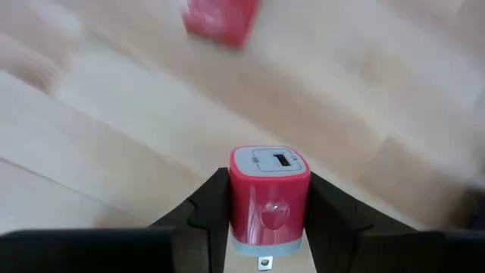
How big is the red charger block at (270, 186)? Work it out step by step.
True span ≈ 4.2 cm
Edge pixels: (270, 146), (270, 255)
Span in the image = 255 - 146 = 109 px
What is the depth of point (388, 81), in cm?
16.4
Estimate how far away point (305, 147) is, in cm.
16.3
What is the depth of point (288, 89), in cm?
15.5
